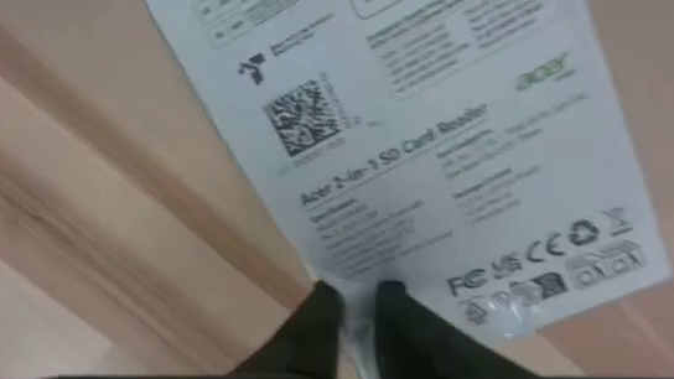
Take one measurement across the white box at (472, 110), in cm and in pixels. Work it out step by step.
Actual size ≈ 7.8 cm
Edge pixels: (264, 201), (602, 55)
Size in pixels = √((602 - 264)² + (201 - 55)²) = 368 px
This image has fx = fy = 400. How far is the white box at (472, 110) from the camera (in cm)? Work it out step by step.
Depth = focal length × actual size / size in pixels = 400 × 7.8 / 368 = 8.5 cm
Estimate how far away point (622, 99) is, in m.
0.086
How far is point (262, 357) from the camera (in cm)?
6.4
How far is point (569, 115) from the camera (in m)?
0.086
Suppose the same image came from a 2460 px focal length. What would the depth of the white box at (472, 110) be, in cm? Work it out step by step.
Depth = focal length × actual size / size in pixels = 2460 × 7.8 / 368 = 52.1 cm
